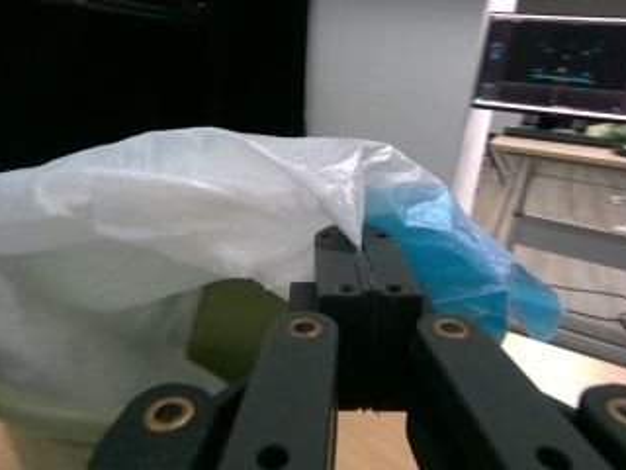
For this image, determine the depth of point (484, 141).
220.2 cm
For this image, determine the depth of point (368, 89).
184.2 cm
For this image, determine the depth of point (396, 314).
7.7 cm
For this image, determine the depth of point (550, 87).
161.6 cm
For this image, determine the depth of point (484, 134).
214.6 cm
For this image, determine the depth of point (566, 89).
159.9 cm
